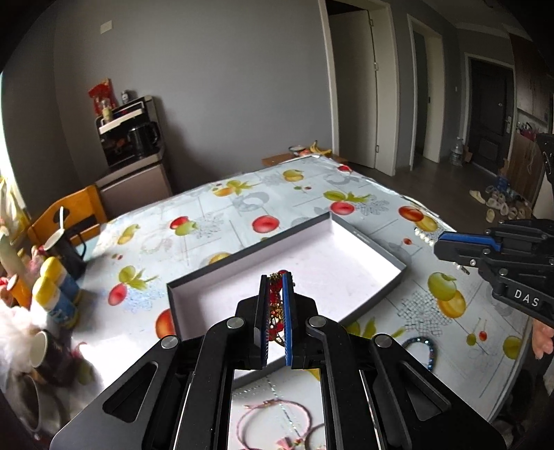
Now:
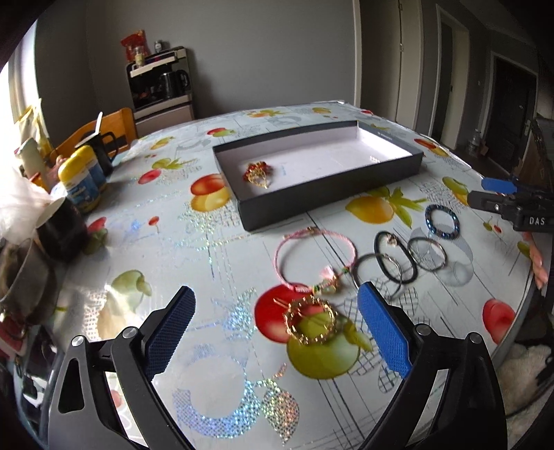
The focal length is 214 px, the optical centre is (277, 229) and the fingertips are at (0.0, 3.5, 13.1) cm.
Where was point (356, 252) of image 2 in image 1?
[310, 421]
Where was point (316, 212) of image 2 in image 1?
[275, 376]
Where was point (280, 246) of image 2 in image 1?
[241, 418]
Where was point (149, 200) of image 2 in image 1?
[120, 335]
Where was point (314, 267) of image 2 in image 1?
[271, 436]
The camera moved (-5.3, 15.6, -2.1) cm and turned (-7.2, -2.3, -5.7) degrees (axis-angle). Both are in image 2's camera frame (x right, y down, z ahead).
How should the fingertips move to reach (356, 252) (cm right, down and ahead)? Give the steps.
Match in image 1: (310, 421)
Lens distortion: too large to triangulate
Depth by eye: about 19.1 cm
Right of the camera: about 7.4 cm
Down from the camera: about 2.2 cm
Offset = (right, down, depth) - fingertips = (7.4, 2.2, 19.1) - (0.0, 3.5, 13.1) = (7.4, -1.3, 6.0) cm
Between the fingers? no
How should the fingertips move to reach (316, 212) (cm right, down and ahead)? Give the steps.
Match in image 1: (275, 376)
Lens distortion: too large to triangulate
Depth by eye: about 23.7 cm
Right of the camera = (x - centre x) * depth / focal length = (316 - 277) * 23.7 / 214 = 4.3 cm
Down from the camera = (y - centre y) * depth / focal length = (212 - 229) * 23.7 / 214 = -1.9 cm
Offset = (right, down, depth) - fingertips = (4.3, -1.9, 23.7) - (0.0, 3.5, 13.1) = (4.3, -5.4, 10.6) cm
Between the fingers? no
